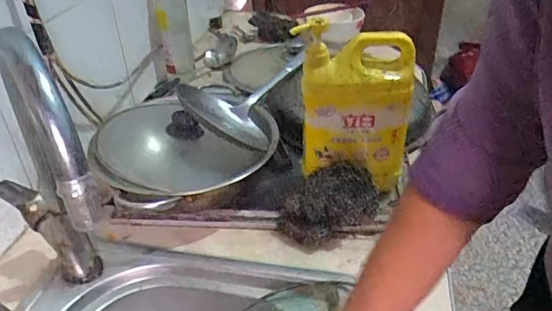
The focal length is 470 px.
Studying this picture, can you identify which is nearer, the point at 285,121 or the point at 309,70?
the point at 309,70

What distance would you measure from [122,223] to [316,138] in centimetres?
31.2

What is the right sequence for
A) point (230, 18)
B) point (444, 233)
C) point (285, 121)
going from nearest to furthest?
1. point (444, 233)
2. point (285, 121)
3. point (230, 18)

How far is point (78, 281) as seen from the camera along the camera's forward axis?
591 mm

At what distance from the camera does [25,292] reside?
1.934ft

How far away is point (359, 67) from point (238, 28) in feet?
2.94

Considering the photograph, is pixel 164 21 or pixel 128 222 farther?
pixel 164 21

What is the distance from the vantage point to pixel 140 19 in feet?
3.77

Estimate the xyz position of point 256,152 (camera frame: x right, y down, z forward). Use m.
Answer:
(-0.030, -0.004, 0.697)

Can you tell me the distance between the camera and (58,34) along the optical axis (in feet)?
3.72

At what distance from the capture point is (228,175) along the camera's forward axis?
0.68 meters

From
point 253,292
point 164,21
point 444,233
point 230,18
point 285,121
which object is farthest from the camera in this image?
point 230,18

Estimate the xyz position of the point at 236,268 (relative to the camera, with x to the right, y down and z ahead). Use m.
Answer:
(-0.052, 0.149, 0.618)

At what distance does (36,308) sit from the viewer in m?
0.57

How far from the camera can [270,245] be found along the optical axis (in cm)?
64.8

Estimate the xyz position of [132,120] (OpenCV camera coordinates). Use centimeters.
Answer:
(-23.4, -5.7, 76.3)

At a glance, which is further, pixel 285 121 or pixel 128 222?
pixel 285 121

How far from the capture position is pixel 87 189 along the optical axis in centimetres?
33.4

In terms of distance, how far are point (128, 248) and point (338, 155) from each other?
1.053 feet

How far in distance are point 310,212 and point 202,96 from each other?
29.3 cm

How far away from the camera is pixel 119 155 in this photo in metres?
0.68

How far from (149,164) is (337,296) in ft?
1.05

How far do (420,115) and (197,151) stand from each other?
1.293 feet
